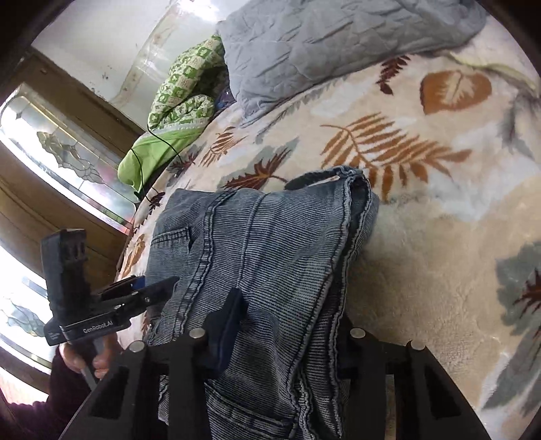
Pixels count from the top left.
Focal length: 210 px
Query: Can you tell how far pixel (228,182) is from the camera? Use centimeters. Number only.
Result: 32.5
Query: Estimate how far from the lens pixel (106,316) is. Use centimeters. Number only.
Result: 12.1
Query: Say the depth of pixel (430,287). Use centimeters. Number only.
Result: 9.7
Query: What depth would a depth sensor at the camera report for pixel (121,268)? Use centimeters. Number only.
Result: 53.7
